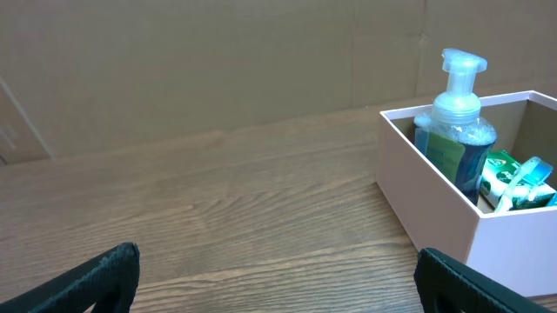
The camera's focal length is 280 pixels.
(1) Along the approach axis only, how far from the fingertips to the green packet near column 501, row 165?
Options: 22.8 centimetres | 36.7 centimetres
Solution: 22.8 centimetres
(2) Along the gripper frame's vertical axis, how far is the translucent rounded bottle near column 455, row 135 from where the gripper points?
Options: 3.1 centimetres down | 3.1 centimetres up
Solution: 3.1 centimetres down
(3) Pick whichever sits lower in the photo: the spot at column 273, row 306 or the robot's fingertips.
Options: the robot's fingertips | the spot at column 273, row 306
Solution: the spot at column 273, row 306
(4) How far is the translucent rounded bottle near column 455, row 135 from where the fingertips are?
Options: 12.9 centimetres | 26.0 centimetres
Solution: 26.0 centimetres
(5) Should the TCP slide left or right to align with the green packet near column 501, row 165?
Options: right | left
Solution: right
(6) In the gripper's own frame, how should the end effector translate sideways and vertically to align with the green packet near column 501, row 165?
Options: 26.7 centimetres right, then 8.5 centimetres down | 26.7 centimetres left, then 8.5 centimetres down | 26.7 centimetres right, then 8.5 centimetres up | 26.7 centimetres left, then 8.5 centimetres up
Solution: 26.7 centimetres right, then 8.5 centimetres down
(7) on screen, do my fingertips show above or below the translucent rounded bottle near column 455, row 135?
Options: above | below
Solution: below
